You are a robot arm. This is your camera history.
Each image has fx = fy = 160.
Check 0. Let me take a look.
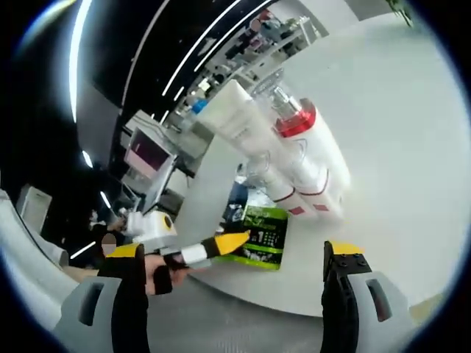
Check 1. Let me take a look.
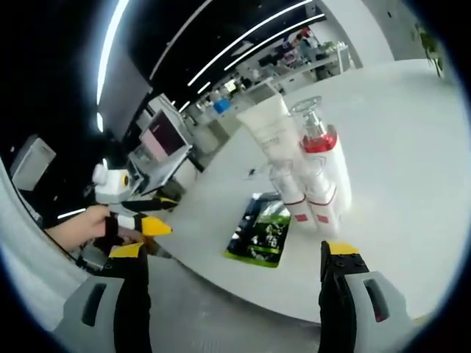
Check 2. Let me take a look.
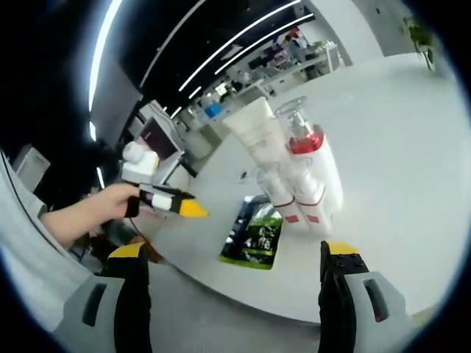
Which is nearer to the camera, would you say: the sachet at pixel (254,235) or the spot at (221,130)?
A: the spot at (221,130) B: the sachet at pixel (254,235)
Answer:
B
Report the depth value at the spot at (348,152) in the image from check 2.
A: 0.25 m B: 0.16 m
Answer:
A
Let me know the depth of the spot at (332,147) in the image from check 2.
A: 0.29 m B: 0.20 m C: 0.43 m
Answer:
A
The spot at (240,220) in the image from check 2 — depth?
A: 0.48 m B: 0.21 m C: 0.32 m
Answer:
C
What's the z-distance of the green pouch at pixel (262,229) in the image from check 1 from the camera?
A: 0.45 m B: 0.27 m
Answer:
B
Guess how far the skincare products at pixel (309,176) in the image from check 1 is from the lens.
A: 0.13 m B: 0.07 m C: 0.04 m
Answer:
A
